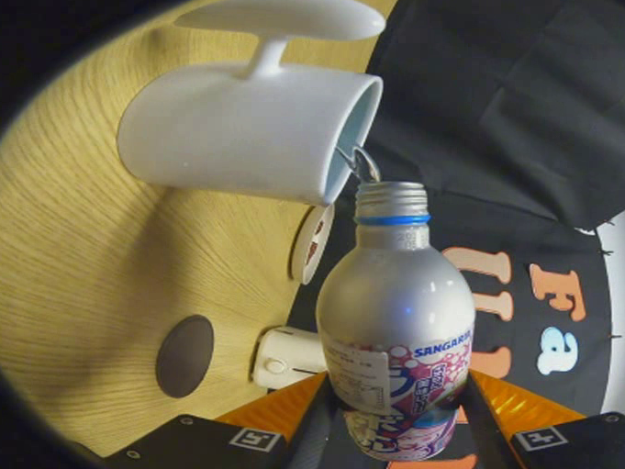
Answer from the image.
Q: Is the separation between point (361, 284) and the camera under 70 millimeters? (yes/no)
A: No
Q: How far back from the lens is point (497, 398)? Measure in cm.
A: 8.5 centimeters
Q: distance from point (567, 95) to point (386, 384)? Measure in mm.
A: 932 millimeters
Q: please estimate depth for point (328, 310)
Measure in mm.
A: 107 millimeters
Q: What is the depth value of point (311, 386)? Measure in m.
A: 0.123 meters
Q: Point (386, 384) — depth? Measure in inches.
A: 3.7 inches
